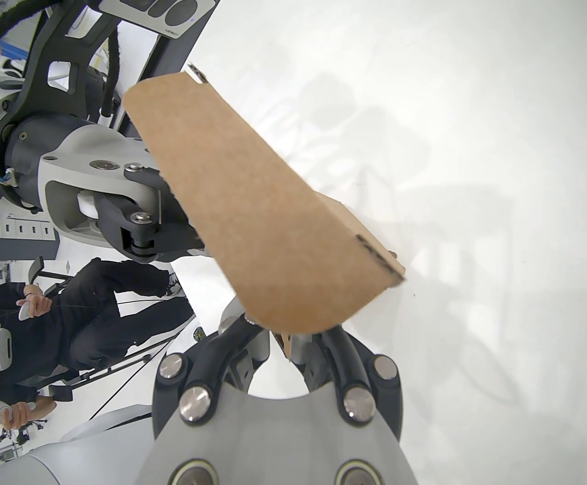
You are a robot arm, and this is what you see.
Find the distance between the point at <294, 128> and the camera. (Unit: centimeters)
23.7cm.
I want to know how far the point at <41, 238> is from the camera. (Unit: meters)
1.905m.
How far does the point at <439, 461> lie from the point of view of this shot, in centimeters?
15.9cm.
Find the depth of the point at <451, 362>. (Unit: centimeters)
16.1cm.
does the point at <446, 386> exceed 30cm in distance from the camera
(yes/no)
No.
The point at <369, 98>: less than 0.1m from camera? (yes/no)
No.
